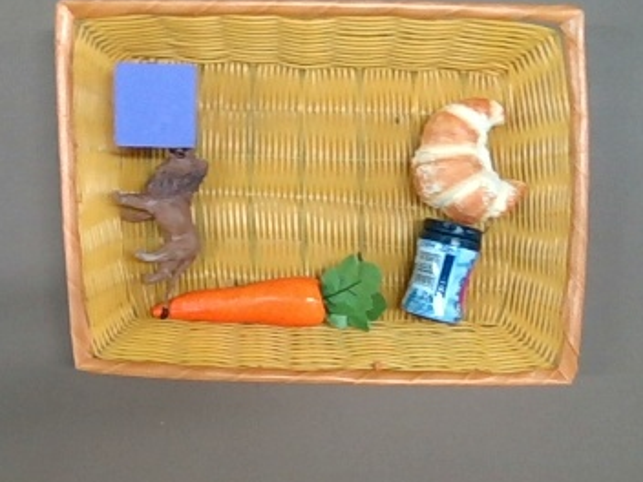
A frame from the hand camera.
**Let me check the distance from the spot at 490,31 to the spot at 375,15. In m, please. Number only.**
0.090

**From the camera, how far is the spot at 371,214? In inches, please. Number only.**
23.6

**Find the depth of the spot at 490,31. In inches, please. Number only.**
21.7

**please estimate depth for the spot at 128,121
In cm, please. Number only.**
51.4

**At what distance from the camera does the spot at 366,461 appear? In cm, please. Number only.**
61.3

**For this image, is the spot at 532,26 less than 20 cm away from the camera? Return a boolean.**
False

